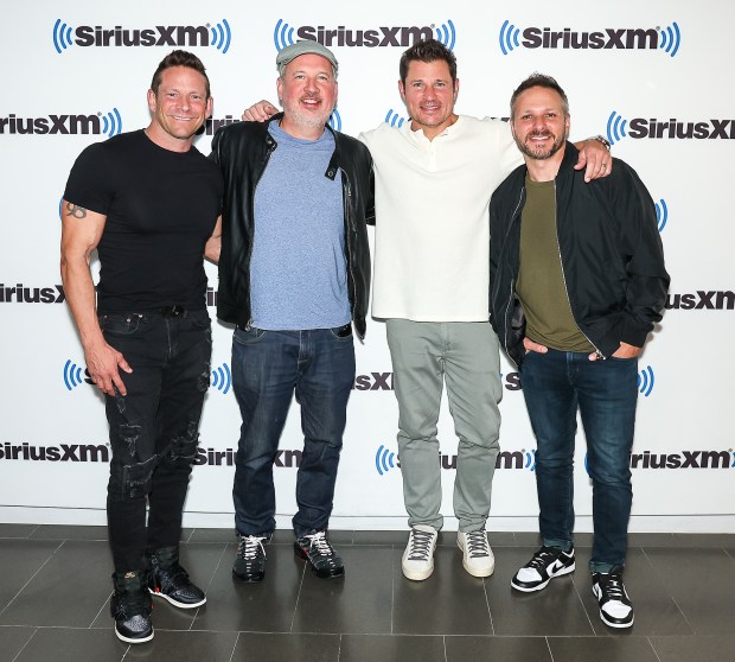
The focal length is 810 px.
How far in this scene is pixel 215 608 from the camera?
3.03 meters

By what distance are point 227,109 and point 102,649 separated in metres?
2.15

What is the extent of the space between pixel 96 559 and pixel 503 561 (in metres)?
1.71

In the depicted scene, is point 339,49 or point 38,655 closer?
point 38,655

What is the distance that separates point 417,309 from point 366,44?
1156 mm

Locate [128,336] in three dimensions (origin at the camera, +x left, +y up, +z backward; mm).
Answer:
(788, -18, -2688)

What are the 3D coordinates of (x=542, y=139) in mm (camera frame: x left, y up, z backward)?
(-603, 661, -2811)

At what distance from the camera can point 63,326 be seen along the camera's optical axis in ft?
11.8

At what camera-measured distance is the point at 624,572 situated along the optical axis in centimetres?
335

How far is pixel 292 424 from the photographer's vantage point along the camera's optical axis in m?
3.66

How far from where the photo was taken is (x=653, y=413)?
363cm

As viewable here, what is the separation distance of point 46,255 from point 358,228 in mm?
1444

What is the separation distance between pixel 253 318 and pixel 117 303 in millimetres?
519

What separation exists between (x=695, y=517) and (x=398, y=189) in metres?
2.05

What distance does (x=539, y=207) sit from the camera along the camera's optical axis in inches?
113

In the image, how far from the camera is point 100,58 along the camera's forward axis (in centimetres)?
340

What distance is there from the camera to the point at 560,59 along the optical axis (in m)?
3.37

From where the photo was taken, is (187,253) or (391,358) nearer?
(187,253)

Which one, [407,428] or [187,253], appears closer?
[187,253]

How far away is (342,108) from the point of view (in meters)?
3.42

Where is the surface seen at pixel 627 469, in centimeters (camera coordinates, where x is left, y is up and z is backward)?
(-95, -50, -297)
